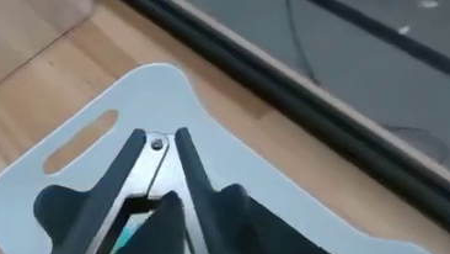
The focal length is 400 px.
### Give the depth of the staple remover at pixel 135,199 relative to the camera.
12.0 cm, roughly.

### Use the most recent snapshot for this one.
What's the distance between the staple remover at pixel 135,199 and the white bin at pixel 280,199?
Just about 12.9 cm.

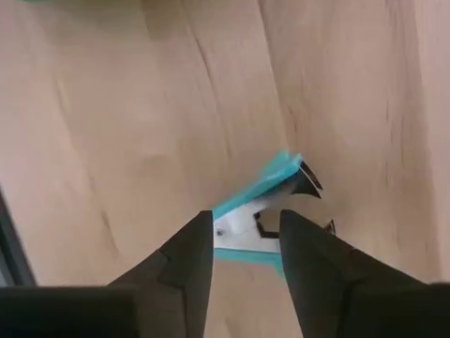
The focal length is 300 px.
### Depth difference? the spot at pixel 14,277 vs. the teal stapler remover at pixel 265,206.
The spot at pixel 14,277 is farther by 4.3 cm.

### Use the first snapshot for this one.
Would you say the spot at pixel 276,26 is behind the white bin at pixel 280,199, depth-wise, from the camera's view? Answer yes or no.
Yes

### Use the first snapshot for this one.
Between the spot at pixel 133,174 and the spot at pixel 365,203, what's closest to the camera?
Closer: the spot at pixel 133,174

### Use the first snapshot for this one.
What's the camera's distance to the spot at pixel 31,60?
Maybe 35.2 cm.

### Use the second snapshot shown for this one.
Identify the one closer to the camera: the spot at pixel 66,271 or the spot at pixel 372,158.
The spot at pixel 372,158 is closer.

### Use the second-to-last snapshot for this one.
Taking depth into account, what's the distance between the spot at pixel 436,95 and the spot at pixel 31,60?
Approximately 136.8 cm.

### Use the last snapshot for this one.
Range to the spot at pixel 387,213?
Roughly 12.5 cm.

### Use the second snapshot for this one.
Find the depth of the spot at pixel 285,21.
Somewhere near 11.6 cm.

